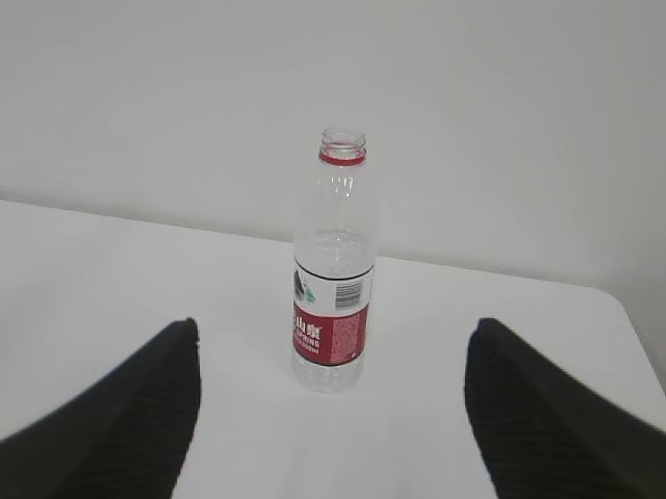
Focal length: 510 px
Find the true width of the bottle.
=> 5.7 centimeters.
